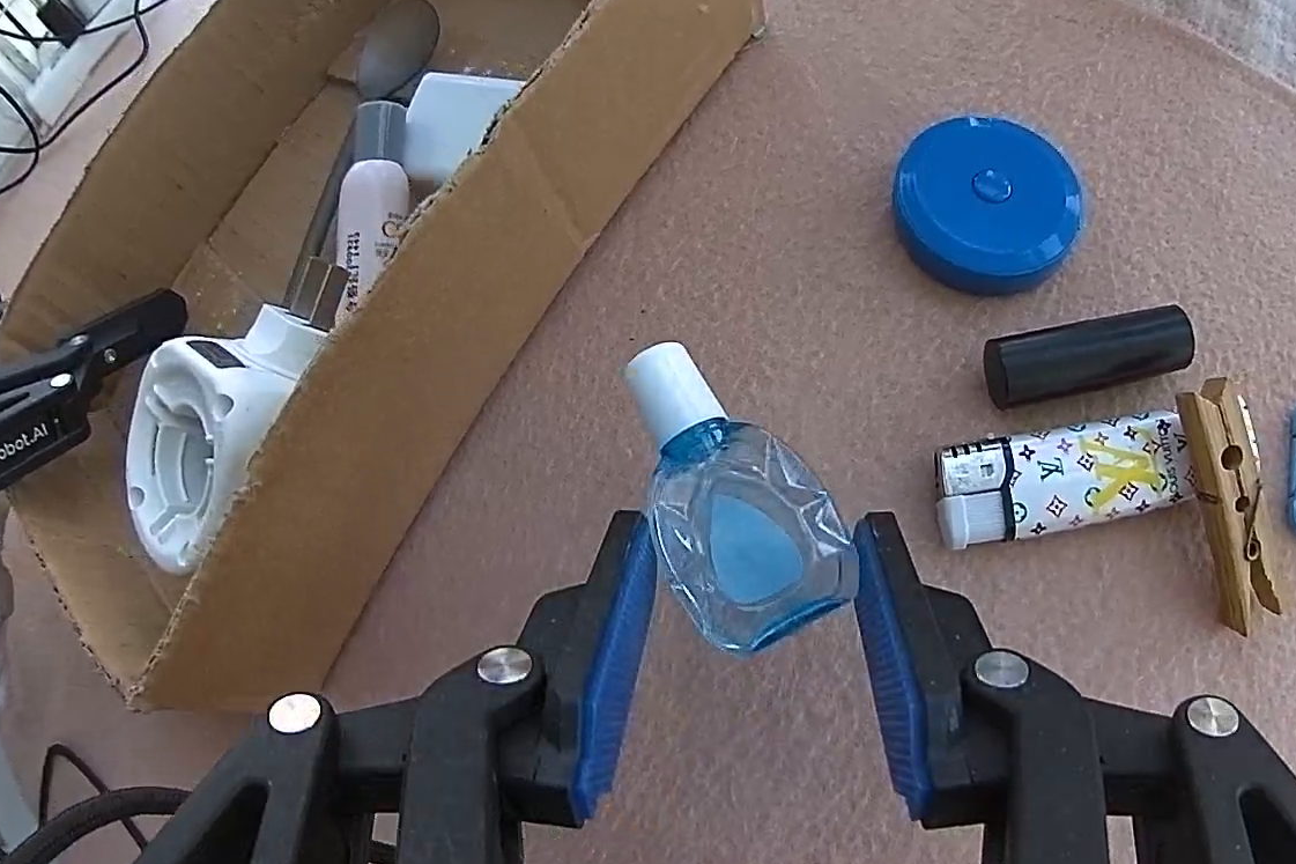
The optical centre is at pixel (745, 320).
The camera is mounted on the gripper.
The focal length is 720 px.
Hey, could you tell me where the blue round lid sits relative to the gripper camera? Give me x, y, z in millimeters, with the axes defined as x right, y down, z forward. -> (59, -37, 168)
Where in 3D space is the black cylinder, relative to the camera? Use the camera axes x right, y down, z forward and give the answer in millimeters. -> (89, -1, 149)
